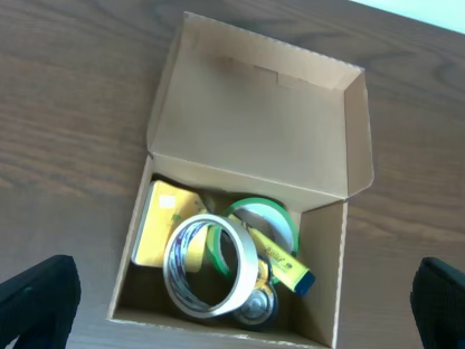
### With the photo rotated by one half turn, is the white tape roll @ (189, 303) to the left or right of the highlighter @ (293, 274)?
right

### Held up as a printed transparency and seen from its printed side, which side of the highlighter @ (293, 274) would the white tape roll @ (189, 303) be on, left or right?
left

